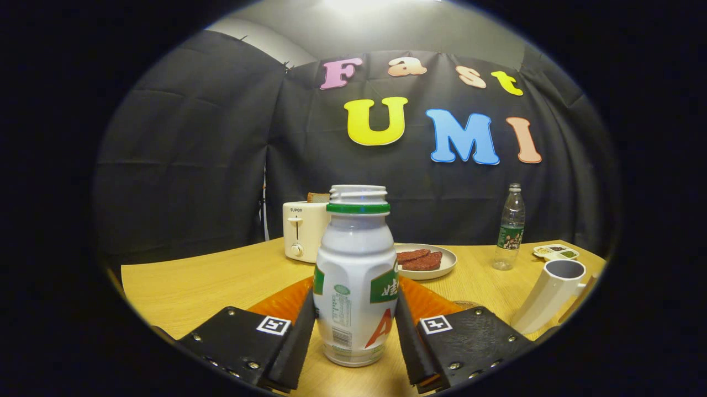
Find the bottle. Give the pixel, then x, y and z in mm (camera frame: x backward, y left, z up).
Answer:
(356,275), at (-90, 1, -43)

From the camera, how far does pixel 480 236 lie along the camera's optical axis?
0.646 m

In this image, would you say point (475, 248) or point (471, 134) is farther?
point (471, 134)

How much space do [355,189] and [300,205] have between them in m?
0.322

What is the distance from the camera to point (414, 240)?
72.6cm

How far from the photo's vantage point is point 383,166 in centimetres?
76.3

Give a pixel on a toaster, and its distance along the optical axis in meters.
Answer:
(304, 230), 0.387 meters

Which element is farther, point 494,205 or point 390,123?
point 390,123

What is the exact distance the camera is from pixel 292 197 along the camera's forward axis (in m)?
0.862

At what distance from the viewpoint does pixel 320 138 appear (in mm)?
835

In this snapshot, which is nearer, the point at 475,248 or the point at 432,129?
the point at 475,248

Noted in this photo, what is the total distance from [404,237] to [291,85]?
4.083 ft

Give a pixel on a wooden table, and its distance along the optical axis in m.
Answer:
(221,281), 0.220 m

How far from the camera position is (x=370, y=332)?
0.090 metres

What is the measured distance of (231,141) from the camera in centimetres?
67.1

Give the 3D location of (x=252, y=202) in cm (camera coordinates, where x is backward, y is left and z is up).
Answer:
(-82.5, 55.0, 2.0)

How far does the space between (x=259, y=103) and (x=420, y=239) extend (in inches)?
46.55

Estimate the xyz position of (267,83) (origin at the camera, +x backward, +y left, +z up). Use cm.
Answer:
(-77.2, 57.2, 88.2)

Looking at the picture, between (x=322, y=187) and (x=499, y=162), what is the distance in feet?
2.760

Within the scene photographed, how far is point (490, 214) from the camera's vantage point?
633 millimetres

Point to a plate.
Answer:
(442, 267)

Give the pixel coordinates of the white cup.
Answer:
(549, 295)
